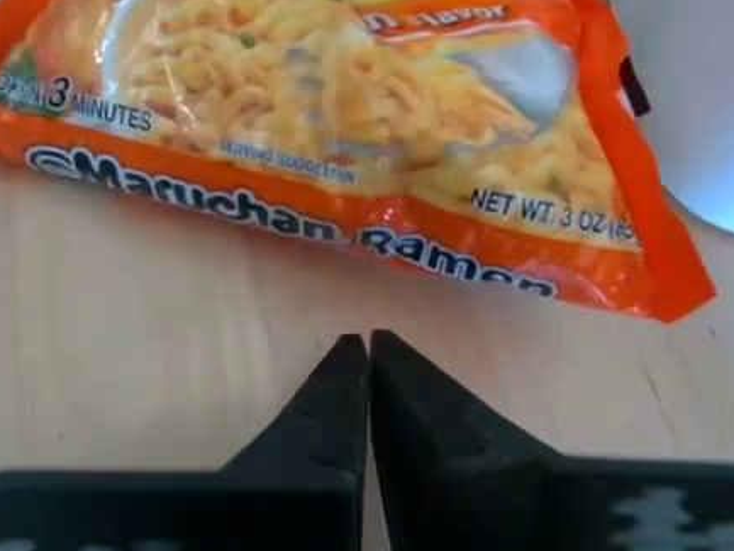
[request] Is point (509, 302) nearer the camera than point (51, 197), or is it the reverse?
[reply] point (51, 197)
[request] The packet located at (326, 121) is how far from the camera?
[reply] about 9.8 cm
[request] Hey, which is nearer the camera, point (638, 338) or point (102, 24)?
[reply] point (102, 24)
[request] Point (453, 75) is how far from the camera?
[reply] about 10.3 cm
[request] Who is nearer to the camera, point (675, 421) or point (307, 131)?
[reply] point (307, 131)
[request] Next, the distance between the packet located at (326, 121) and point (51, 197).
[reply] about 6.0 cm
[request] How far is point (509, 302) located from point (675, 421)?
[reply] about 4.3 cm
